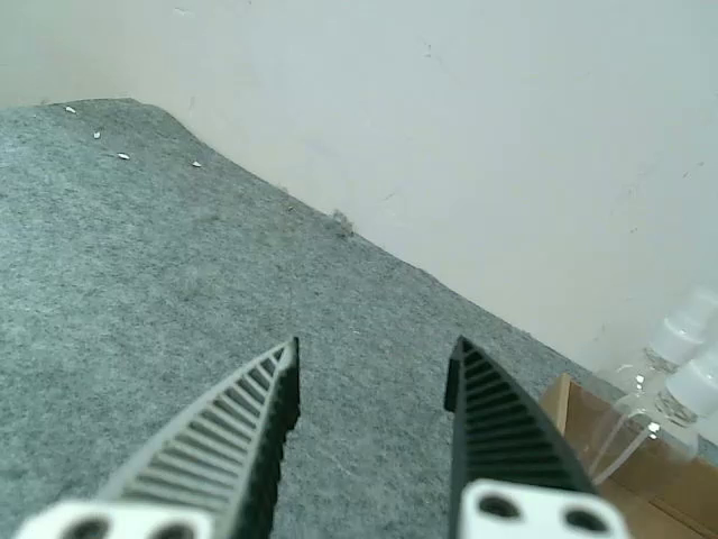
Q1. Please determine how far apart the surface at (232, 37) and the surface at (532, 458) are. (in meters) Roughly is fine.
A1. It comes to 0.50 m.

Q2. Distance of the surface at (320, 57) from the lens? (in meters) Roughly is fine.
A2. Around 0.46 m.

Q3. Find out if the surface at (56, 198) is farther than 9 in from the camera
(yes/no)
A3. Yes.

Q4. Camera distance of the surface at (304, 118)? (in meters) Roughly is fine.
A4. 0.49 m, roughly.

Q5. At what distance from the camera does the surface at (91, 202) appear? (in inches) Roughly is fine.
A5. That's 15 in.

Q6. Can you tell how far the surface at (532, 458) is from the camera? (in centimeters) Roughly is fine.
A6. 9 cm from the camera.

